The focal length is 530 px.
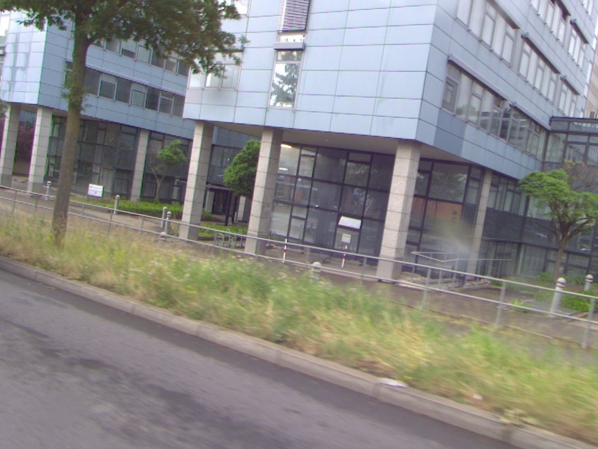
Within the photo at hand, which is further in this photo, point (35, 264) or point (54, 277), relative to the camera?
point (35, 264)

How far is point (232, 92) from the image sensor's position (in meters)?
26.1

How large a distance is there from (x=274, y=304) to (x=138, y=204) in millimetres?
37910

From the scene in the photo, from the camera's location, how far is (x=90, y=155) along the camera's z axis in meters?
47.0

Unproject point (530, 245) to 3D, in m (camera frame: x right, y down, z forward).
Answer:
(14.02, 1.21, 30.80)

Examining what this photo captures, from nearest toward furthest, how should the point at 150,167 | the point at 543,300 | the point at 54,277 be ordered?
the point at 54,277 → the point at 543,300 → the point at 150,167

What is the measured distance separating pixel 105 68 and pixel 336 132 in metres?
26.8

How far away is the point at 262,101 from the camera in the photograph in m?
24.7

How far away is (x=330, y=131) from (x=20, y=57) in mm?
29415

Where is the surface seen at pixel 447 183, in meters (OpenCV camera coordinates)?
(8.40, -2.22, 29.26)

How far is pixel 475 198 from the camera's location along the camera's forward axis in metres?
25.6

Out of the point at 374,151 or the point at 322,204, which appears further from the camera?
the point at 322,204

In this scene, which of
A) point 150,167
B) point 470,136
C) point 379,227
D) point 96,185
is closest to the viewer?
point 470,136

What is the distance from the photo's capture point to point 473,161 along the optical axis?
23.2 meters

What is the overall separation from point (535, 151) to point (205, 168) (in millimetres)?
19139

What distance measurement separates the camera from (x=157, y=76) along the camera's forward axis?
1781 inches

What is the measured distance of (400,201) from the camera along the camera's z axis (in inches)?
795

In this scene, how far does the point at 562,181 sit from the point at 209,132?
1741 centimetres

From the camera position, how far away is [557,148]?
3020cm

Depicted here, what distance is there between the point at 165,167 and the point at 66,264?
3996cm

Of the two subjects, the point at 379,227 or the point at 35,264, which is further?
the point at 379,227

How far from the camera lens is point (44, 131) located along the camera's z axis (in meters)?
40.2

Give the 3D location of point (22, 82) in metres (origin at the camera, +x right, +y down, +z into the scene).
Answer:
(-19.21, -9.62, 40.76)
